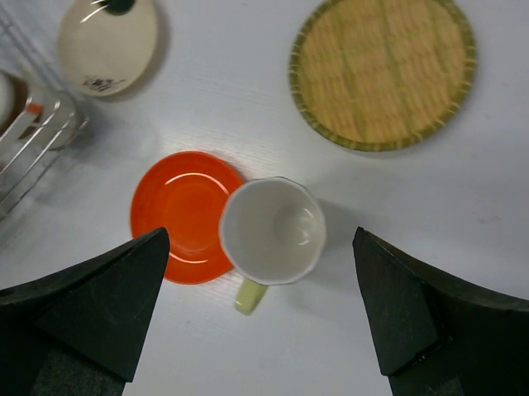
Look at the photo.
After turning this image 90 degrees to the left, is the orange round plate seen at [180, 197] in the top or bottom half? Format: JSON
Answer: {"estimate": "bottom"}
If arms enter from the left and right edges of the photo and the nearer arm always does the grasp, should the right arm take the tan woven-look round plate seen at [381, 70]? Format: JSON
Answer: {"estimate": "yes"}
